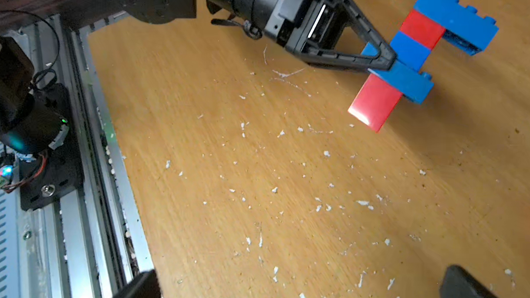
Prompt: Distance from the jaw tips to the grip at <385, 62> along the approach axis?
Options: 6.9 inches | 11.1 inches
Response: 6.9 inches

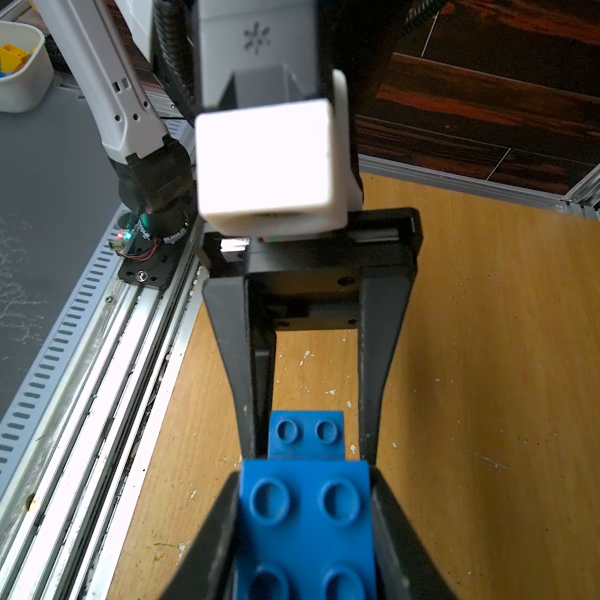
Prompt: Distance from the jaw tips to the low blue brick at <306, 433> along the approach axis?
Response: 0.4 inches

